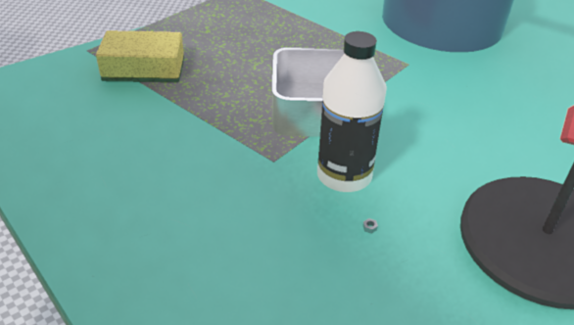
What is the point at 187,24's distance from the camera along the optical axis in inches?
34.57

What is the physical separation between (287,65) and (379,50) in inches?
6.62

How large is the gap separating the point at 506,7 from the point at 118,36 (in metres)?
0.540

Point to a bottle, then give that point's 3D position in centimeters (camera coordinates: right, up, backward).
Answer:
[351, 116], at (6.1, 4.4, -55.4)

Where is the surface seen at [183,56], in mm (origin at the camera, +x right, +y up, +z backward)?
(-138, 143, -802)

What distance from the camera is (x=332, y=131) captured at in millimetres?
576

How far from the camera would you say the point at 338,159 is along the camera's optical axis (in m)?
0.592

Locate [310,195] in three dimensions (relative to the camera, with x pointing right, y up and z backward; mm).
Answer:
(24, -34, -614)

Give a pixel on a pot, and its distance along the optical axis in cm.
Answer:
(467, 2), 79.3 cm

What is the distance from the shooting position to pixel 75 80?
761 millimetres

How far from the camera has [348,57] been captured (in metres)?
0.538

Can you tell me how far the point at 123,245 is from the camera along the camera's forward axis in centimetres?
55.9

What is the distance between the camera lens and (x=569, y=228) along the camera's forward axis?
0.560m

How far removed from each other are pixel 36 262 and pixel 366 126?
32.4 centimetres

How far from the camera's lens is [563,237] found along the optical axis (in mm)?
551

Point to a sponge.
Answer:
(140, 57)
